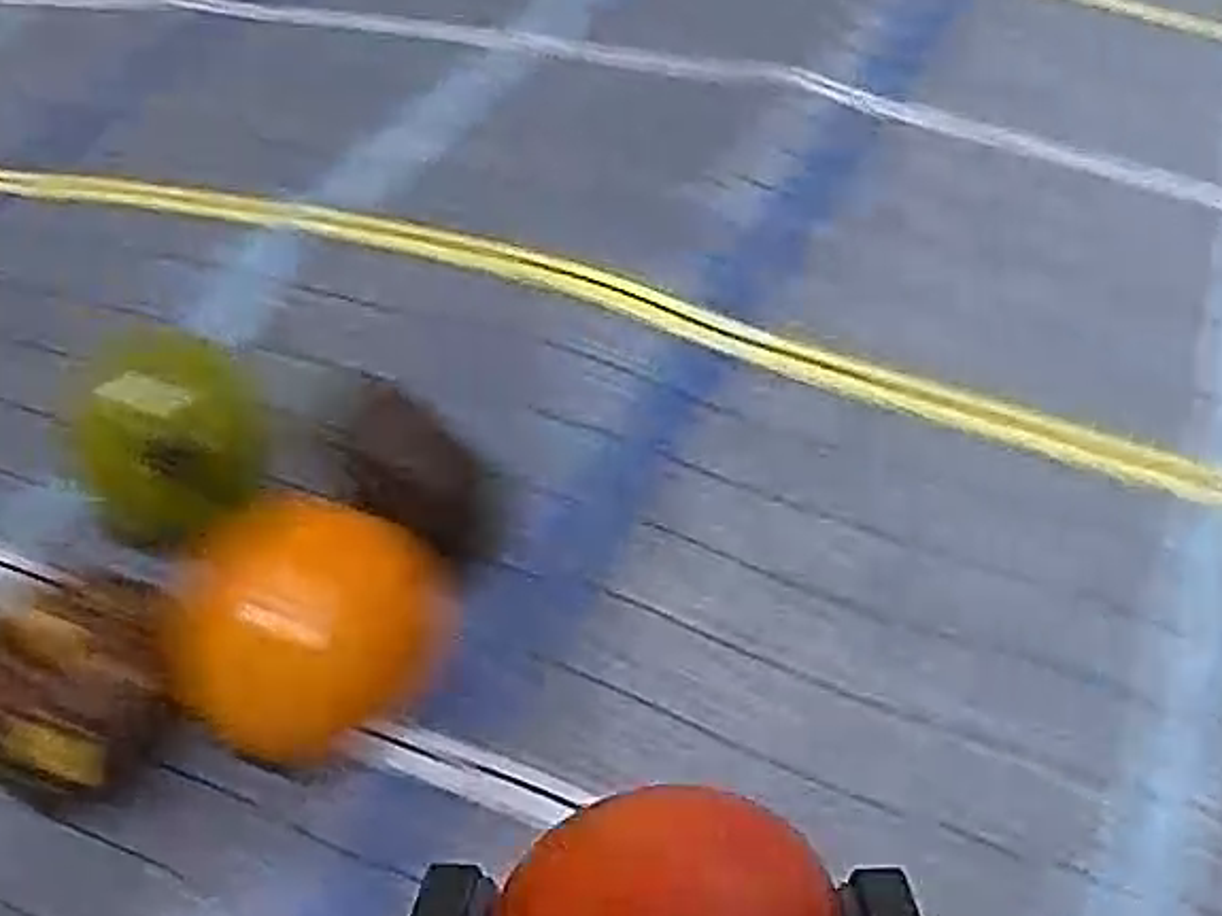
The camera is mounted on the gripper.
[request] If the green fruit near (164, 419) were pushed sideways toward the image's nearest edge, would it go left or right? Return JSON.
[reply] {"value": "left"}
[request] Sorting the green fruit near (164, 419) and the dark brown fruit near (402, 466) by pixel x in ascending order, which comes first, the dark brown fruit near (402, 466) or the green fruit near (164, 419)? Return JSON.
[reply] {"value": "the green fruit"}
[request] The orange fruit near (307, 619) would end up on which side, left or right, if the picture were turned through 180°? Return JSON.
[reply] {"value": "right"}
